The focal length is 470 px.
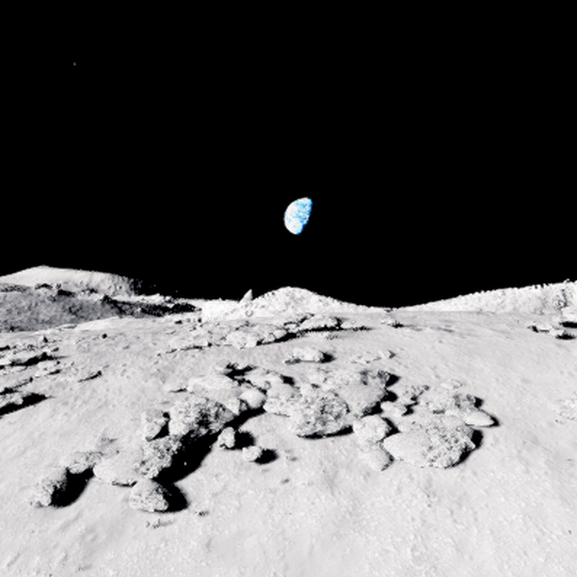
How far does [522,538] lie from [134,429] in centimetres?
949

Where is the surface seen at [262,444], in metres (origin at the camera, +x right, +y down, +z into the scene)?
(-0.62, 3.78, 11.89)

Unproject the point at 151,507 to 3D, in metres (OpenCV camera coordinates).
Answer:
(-2.69, 4.32, 9.82)

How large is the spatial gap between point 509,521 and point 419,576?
6.86 feet

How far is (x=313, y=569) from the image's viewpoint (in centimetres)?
833

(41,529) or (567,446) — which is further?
(567,446)

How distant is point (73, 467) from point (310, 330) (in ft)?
38.4

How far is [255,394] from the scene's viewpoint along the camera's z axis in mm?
13551

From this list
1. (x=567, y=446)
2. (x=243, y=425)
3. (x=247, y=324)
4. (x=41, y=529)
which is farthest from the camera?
(x=247, y=324)

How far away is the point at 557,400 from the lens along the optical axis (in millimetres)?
11855

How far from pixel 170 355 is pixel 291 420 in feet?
29.6

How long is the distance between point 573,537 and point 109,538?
27.2ft

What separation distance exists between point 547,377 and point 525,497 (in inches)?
202

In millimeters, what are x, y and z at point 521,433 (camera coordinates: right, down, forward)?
(5392, 3343, 11074)

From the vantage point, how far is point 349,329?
2047cm

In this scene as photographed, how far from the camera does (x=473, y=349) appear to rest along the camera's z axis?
15.6m

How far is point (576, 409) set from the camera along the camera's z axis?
37.1 ft

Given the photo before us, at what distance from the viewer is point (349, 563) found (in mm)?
8371

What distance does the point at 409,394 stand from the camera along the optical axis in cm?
1298

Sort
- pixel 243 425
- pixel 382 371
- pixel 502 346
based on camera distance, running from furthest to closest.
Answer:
pixel 502 346
pixel 382 371
pixel 243 425

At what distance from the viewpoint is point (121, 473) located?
1074 centimetres

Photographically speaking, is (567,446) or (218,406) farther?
(218,406)

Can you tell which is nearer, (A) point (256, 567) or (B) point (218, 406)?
(A) point (256, 567)
